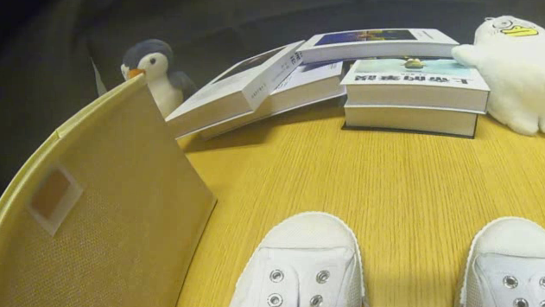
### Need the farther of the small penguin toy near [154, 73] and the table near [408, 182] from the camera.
the small penguin toy

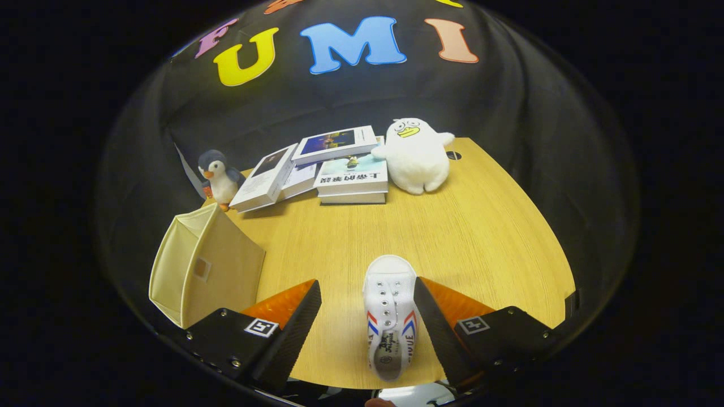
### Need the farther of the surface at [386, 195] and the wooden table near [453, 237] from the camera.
the surface at [386, 195]

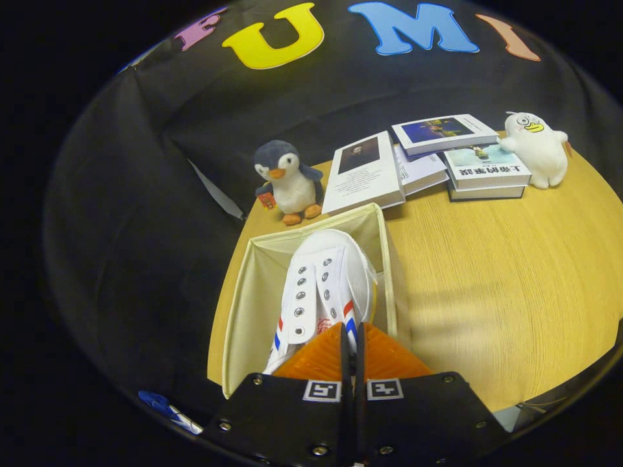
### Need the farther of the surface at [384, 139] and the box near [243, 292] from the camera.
the surface at [384, 139]

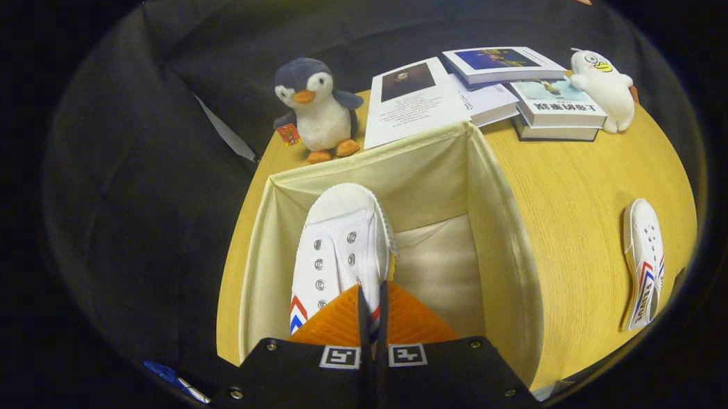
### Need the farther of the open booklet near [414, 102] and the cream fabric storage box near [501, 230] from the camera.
the open booklet

